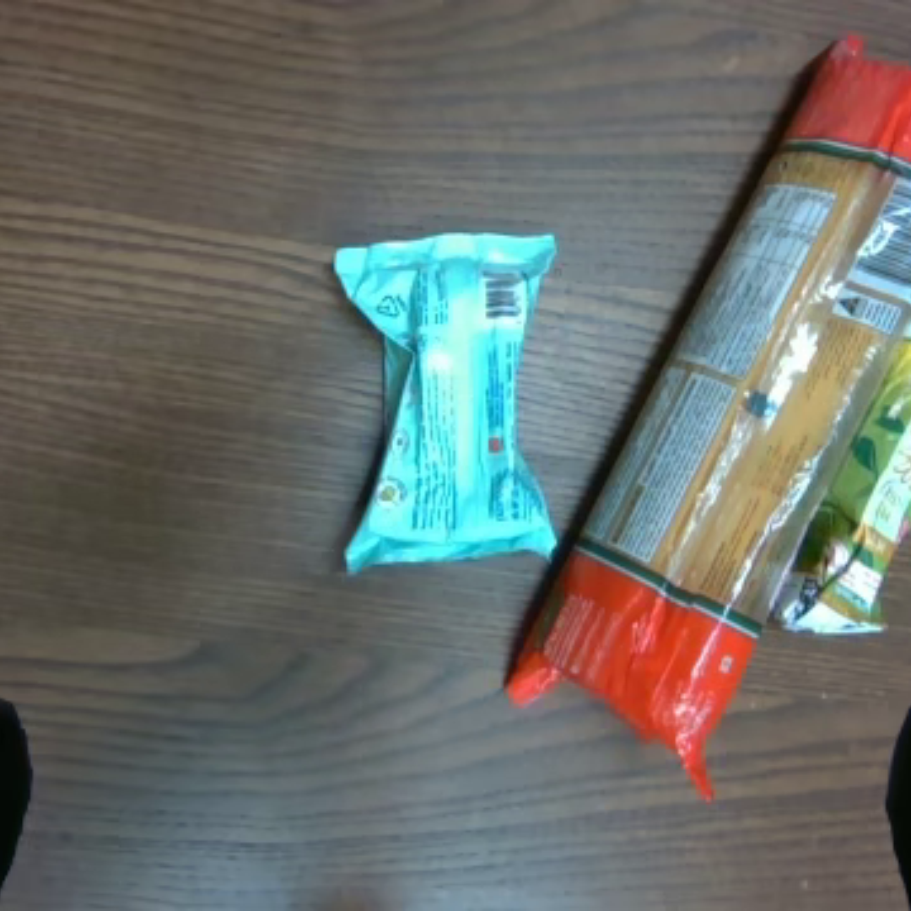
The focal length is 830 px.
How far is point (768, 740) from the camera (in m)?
0.356
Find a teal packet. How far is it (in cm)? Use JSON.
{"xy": [446, 289], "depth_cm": 30.3}
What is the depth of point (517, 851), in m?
0.344
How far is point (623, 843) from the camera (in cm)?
34.9
